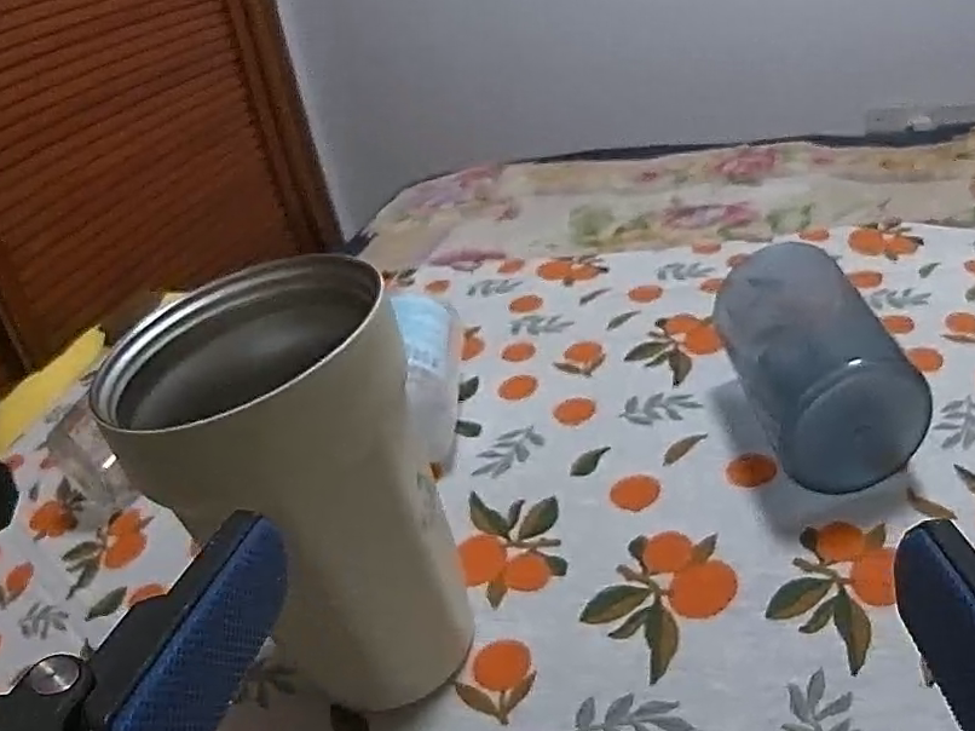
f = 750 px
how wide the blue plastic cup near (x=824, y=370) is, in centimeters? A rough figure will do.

6

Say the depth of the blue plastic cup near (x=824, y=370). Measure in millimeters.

255

